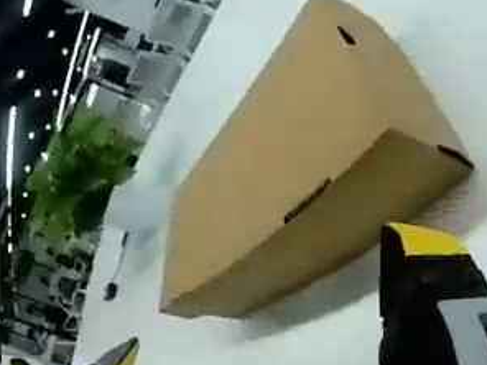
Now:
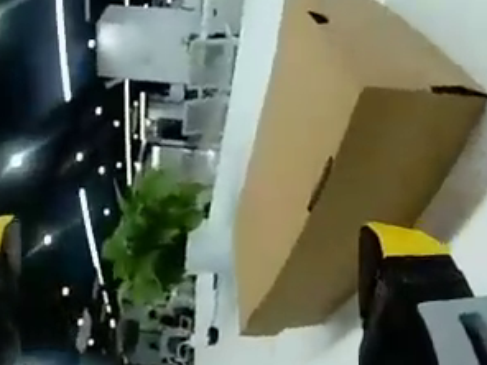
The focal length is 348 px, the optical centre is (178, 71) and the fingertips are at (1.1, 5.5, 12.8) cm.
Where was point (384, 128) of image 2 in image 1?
[387, 166]
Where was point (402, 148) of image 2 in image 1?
[390, 189]
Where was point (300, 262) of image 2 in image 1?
[253, 262]
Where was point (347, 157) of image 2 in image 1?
[344, 181]
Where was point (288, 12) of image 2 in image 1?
[309, 17]
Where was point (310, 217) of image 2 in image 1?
[282, 227]
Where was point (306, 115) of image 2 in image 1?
[307, 126]
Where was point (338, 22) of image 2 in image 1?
[361, 46]
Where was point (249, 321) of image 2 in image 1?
[174, 300]
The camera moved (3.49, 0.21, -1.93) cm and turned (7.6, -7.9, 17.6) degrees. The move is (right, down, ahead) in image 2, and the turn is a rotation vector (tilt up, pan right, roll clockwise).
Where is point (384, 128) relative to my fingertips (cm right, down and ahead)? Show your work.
Match in image 1: (387, 166)
Lens distortion: too large to triangulate
Depth by eye: about 14.1 cm
Right of the camera: about 9.6 cm
Down from the camera: about 2.7 cm
From the fingertips = (right, down, depth) - fingertips = (9.6, 2.7, 14.1) - (1.1, 5.5, 12.8) = (8.5, -2.8, 1.3) cm
Between the fingers? no
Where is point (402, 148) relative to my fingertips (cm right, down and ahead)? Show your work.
Match in image 1: (390, 189)
Lens distortion: too large to triangulate
Depth by eye: about 14.7 cm
Right of the camera: about 11.3 cm
Down from the camera: about 3.9 cm
From the fingertips = (right, down, depth) - fingertips = (11.3, 3.9, 14.7) - (1.1, 5.5, 12.8) = (10.2, -1.6, 1.9) cm
Between the fingers? no
